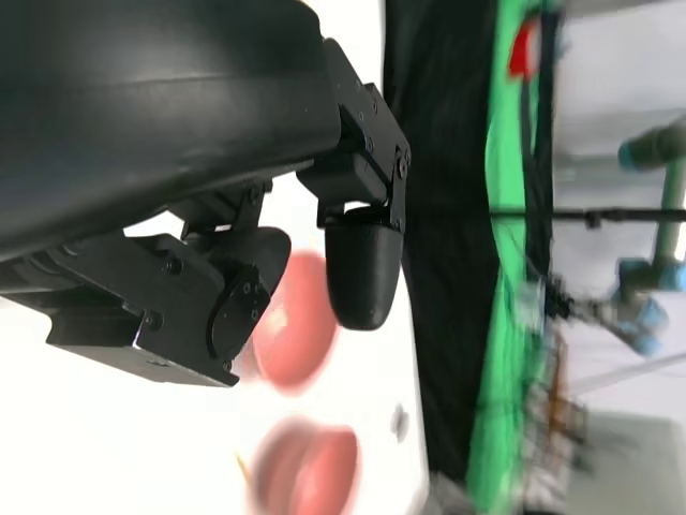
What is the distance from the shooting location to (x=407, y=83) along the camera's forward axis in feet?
2.887

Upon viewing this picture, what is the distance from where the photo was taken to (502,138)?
2.727 ft

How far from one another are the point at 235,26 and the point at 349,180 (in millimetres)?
62

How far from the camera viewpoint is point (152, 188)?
6.2 cm

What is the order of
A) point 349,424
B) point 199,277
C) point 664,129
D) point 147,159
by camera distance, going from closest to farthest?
point 147,159 → point 199,277 → point 349,424 → point 664,129

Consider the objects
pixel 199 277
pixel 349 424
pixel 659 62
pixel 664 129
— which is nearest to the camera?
pixel 199 277

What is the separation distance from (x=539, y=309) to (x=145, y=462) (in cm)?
95.8

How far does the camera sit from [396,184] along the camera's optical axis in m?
0.141

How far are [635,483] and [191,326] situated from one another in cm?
167.4

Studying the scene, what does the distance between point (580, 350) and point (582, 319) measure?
68.0 centimetres

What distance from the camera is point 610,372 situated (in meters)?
1.799

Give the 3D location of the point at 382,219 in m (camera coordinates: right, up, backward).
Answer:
(0.011, 0.013, -0.142)

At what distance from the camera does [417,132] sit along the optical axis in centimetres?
90.3

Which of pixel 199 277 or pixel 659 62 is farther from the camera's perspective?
pixel 659 62

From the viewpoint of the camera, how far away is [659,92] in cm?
177.9

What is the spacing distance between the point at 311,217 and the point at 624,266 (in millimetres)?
1094

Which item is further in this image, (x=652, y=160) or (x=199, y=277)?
(x=652, y=160)

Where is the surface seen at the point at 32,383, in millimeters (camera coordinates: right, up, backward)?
(-172, -69, -229)

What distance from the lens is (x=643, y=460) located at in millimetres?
1380

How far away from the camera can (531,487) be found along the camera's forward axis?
63.32 inches

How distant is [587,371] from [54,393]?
2053mm

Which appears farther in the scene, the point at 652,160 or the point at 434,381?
the point at 652,160

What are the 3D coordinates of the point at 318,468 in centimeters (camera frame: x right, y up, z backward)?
(-3.2, -22.7, -45.6)
